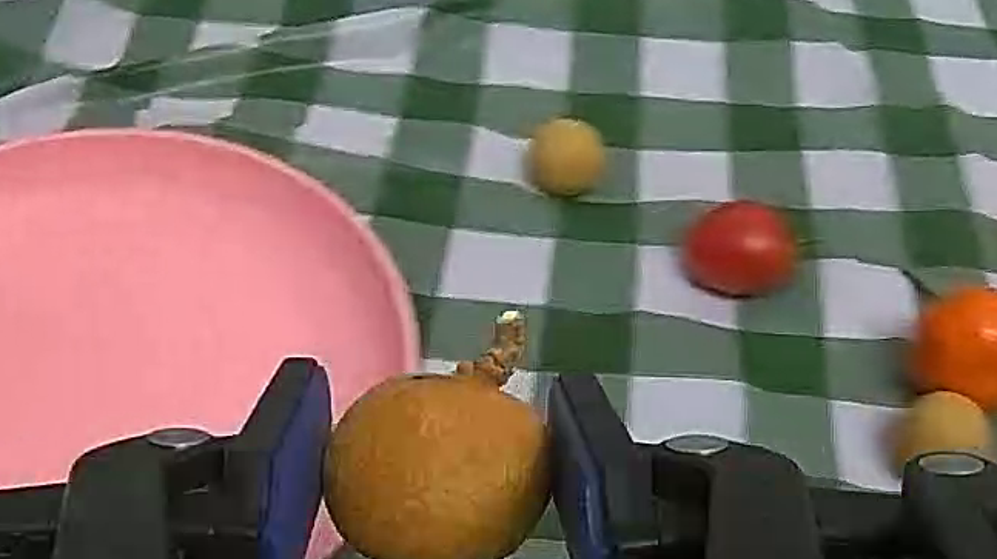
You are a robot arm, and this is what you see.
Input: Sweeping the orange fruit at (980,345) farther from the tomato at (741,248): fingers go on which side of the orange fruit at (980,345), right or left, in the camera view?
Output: left
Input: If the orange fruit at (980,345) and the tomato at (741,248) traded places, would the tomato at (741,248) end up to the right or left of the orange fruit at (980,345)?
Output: right
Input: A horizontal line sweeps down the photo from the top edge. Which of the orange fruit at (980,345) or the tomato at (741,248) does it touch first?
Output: the tomato
